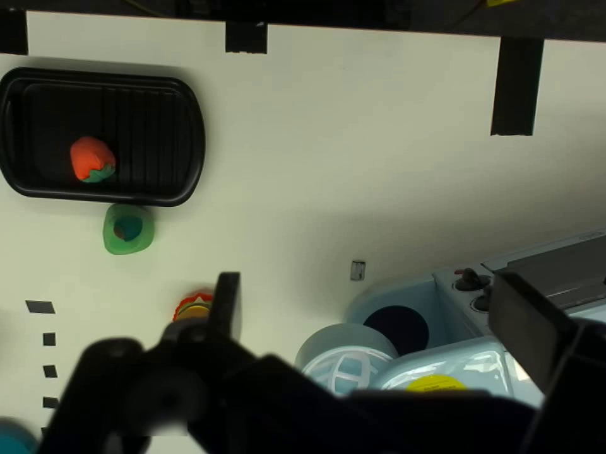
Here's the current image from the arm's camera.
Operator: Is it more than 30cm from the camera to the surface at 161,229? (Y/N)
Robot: Y
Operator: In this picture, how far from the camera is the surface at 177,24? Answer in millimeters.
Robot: 538
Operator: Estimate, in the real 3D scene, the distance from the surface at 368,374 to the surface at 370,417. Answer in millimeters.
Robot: 415
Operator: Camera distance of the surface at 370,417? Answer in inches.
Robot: 3.2
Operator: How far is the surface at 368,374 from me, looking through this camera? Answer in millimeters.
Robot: 474
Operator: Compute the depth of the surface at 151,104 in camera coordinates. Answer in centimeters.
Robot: 55.2
